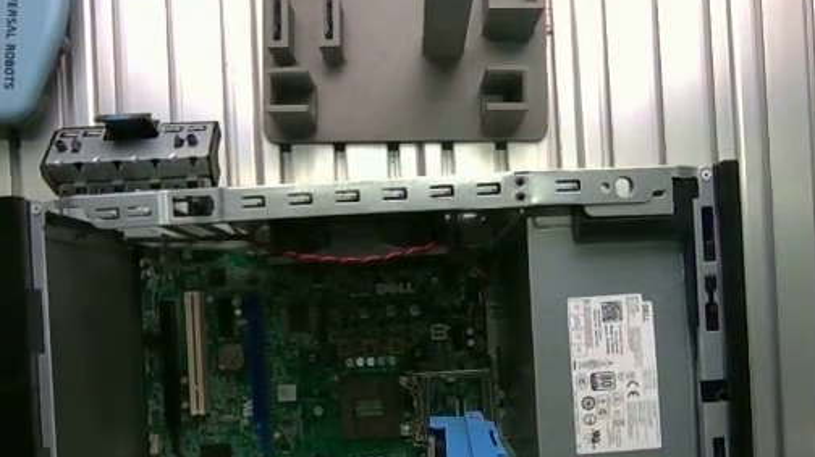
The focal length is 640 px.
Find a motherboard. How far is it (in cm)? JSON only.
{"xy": [299, 377], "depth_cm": 45.2}
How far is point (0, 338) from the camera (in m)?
0.294
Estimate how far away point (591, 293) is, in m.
0.316
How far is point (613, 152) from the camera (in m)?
0.479
